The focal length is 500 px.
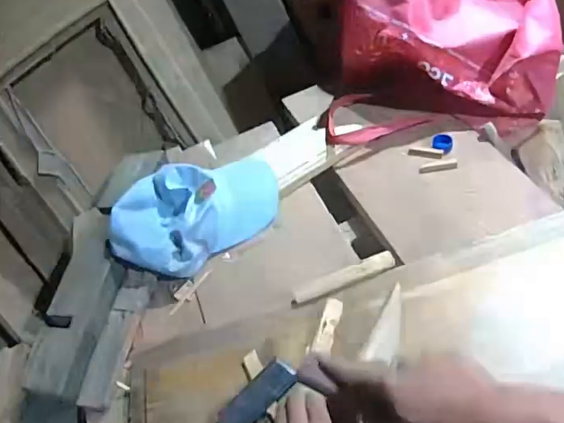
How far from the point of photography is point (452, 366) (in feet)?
1.171

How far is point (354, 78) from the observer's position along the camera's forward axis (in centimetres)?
83.9

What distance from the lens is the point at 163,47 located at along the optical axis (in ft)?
2.809

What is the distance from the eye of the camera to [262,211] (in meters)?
0.724

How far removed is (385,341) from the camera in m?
0.475

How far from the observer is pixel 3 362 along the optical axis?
863 mm

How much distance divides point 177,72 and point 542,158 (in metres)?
0.661

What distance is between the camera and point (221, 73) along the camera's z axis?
3.544ft

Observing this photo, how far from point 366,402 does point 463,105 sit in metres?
0.540

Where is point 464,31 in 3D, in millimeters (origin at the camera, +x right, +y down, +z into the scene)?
(280, -290, 716)

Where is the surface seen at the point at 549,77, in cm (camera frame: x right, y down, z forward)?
(40.6, -21.5, 67.3)

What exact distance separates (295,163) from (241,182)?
0.283ft

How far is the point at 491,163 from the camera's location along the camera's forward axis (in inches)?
26.58

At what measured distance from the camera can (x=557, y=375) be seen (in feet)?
1.319

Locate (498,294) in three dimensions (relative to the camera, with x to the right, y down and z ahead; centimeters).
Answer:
(22.5, 8.5, 48.2)

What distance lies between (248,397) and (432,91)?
0.553m
